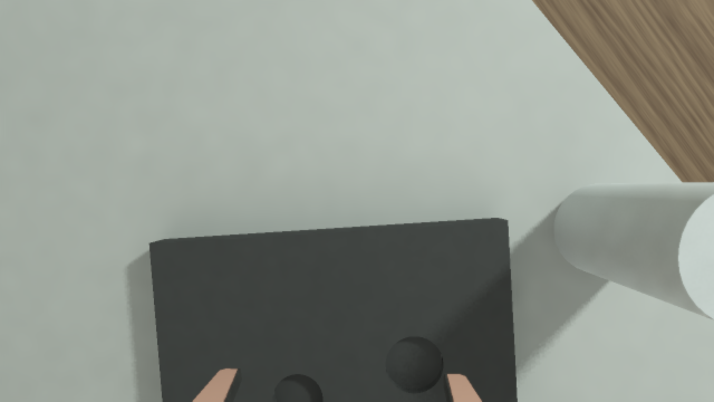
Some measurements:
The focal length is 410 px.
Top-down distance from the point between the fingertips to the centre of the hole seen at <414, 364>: 32mm
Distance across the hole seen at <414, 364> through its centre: 26mm
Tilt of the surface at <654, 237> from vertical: 0°
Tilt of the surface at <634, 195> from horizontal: 90°
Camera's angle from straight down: 2°
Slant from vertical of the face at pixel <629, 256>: 0°
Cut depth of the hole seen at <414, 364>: 4mm
